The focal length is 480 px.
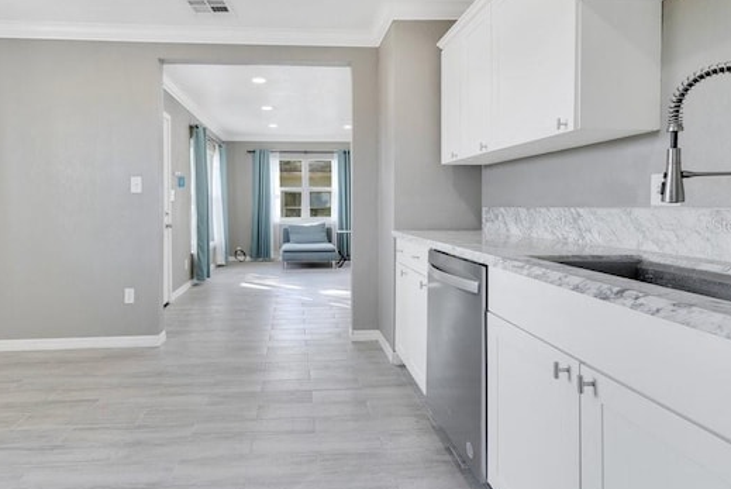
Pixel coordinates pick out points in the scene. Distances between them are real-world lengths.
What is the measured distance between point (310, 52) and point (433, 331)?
99.3 inches

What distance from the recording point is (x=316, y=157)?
9.96 m

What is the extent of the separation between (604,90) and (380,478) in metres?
1.71

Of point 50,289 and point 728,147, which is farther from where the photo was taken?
point 50,289

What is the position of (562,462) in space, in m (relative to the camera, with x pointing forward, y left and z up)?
(1.29, -0.50, -0.56)

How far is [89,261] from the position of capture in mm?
3658

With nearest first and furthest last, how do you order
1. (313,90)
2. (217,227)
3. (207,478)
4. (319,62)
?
(207,478) < (319,62) < (313,90) < (217,227)

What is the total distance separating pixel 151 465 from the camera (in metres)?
2.04

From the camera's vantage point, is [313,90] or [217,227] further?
[217,227]

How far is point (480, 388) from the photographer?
177 centimetres

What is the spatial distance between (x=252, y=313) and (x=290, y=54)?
2529 millimetres

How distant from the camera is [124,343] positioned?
372 centimetres

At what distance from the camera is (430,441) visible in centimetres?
228

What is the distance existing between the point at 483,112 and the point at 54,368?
319cm

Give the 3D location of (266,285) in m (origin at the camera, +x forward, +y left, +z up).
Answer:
(6.62, 1.36, -0.55)

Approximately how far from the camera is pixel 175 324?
14.5 feet

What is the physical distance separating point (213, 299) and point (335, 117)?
11.8ft

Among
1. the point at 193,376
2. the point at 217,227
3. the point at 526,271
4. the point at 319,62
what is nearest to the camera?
the point at 526,271

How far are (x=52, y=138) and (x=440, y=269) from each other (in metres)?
3.18

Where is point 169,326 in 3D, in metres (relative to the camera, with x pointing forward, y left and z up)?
(4.37, 1.78, -0.74)

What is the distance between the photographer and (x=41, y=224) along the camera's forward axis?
360 cm

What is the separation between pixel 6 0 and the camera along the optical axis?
10.1 ft

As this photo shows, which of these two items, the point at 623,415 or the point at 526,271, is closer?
the point at 623,415
